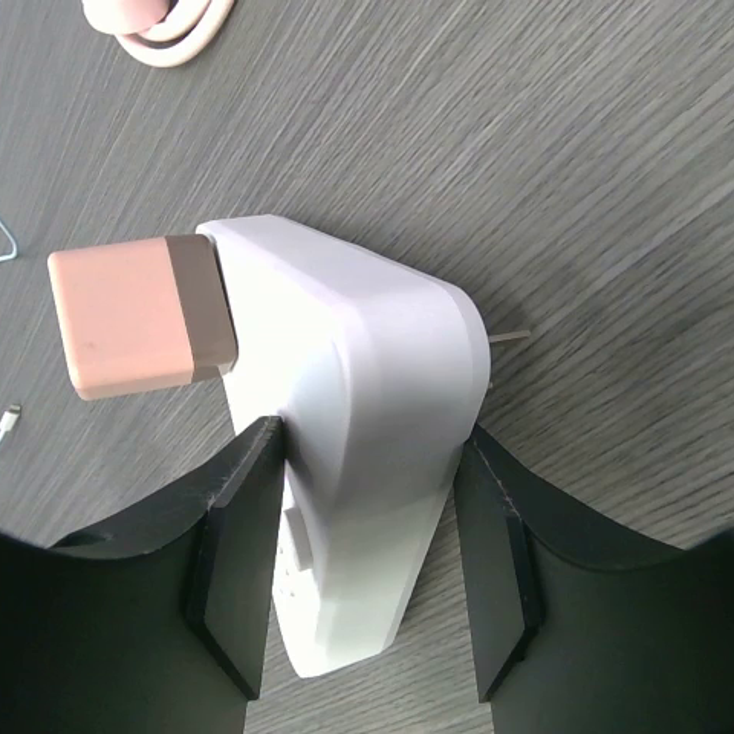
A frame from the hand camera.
Input: If the image is given a quarter turn clockwise, would the white strip seen at column 350, row 383 end up below or above the pink plug seen at column 136, row 318?
Output: below
Input: After mirroring the image horizontally, which of the two has the larger x coordinate, the white strip seen at column 350, row 383 or the pink plug seen at column 136, row 318?
Output: the pink plug
Input: If the two were slid sideways, each keeping its distance from the camera, until they overlapped in the picture, which of the pink plug seen at column 136, row 318 or the white strip seen at column 350, row 383 would be on top?
Output: the white strip
Input: A time-of-flight sensor at the camera times light round trips. Which gives the shorter round trip: the white strip seen at column 350, row 383 or the pink plug seen at column 136, row 318?
Output: the white strip
